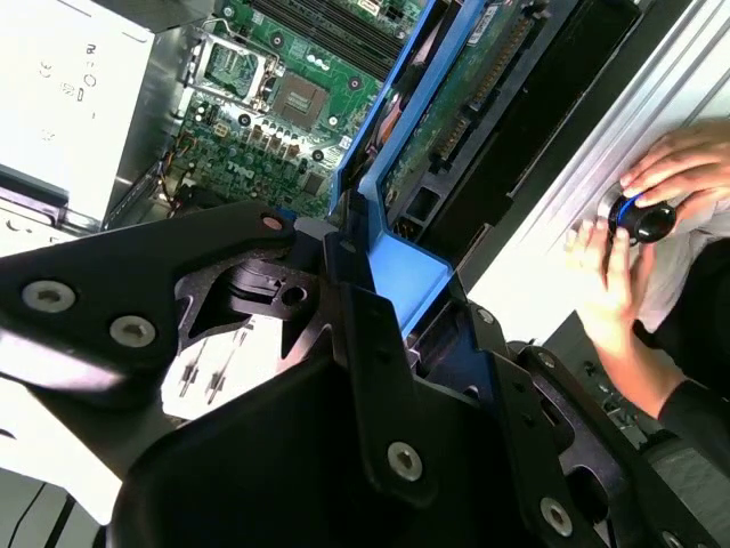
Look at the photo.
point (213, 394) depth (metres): 0.58
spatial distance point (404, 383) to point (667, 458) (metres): 1.76
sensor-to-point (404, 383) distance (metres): 0.08
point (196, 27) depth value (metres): 0.35
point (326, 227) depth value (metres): 0.13
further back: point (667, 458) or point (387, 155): point (667, 458)
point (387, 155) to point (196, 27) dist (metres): 0.27
